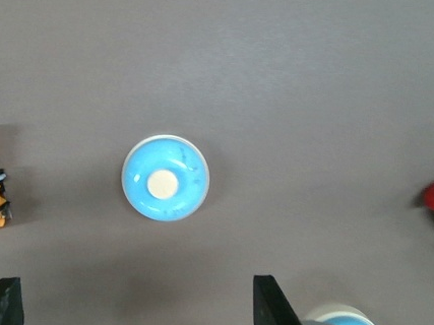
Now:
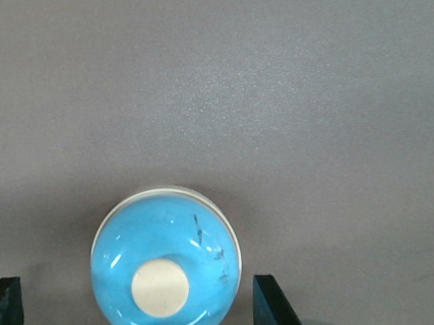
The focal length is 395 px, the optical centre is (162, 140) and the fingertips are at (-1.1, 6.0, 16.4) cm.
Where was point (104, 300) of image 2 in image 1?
[131, 194]
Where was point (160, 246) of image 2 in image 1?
[162, 163]
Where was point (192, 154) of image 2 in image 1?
[181, 116]
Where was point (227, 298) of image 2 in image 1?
[199, 193]
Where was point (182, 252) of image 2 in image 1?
[174, 167]
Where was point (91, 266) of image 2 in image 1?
[123, 179]
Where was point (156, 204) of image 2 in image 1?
[159, 142]
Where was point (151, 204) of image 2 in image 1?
[157, 142]
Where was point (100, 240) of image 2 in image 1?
[128, 163]
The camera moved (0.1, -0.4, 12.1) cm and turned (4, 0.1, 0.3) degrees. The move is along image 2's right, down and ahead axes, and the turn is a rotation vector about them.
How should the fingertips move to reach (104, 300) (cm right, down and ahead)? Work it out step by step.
In image 1: (131, 194)
Lens distortion: small
With the camera's turn undone = (131, 194) rotated by (-4, -0.1, -0.3) degrees = (130, 223)
Disparity in y = 223 - 300 = -77 px
Pixels from centre = 223 - 140 = 83 px
Depth = (focal length · move down - pixels from centre · move ahead) / disparity = (395 · (-0.4) - 83 · 12.1) / (-77) = (-158 - 1004.3) / (-77) = -1162.3 / (-77) = 15.1 cm
Right of the camera = (x - centre x) · depth / focal length = (104 - 162) · 15.1 / 395 = -2.2 cm
Down from the camera = (y - centre y) · depth / focal length = (300 - 140) · 15.1 / 395 = 6.1 cm
From the fingertips = (right, down, depth) - fingertips = (-2.2, 6.1, 15.1) - (-1.1, 6.0, 16.4) = (-1.1, 0.1, -1.3) cm
Would the fingertips close on that exact spot? yes
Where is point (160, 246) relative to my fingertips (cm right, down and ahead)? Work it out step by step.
In image 1: (162, 163)
Lens distortion: small
With the camera's turn undone = (162, 163) rotated by (-4, -0.1, -0.3) degrees = (162, 191)
Disparity in y = 191 - 246 = -55 px
Pixels from centre = 191 - 140 = 51 px
Depth = (focal length · move down - pixels from centre · move ahead) / disparity = (395 · (-0.4) - 51 · 12.1) / (-55) = (-158 - 617.1) / (-55) = -775.1 / (-55) = 14.1 cm
Right of the camera = (x - centre x) · depth / focal length = (160 - 162) · 14.1 / 395 = -0.1 cm
Down from the camera = (y - centre y) · depth / focal length = (246 - 140) · 14.1 / 395 = 3.8 cm
From the fingertips = (right, down, depth) - fingertips = (-0.1, 3.8, 14.1) - (-1.1, 6.0, 16.4) = (1.0, -2.2, -2.3) cm
Would the fingertips close on that exact spot? no
